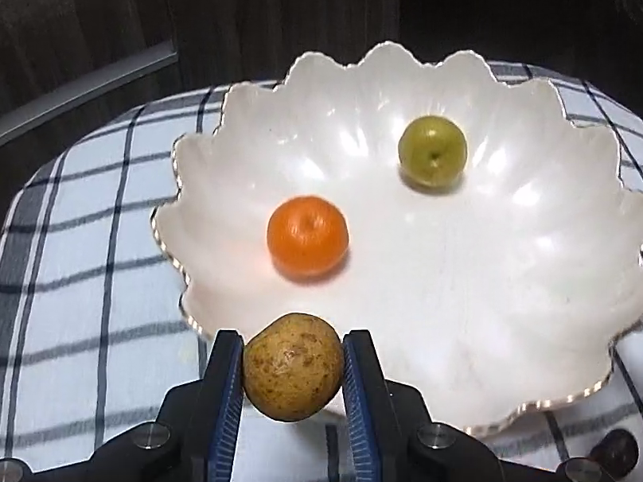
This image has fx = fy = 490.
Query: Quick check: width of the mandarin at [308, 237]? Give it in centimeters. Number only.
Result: 5
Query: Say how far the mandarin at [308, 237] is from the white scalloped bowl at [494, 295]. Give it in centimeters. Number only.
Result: 12
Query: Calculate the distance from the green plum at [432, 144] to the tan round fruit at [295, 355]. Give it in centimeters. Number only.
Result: 23
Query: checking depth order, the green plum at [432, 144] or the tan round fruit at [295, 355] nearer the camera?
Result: tan round fruit
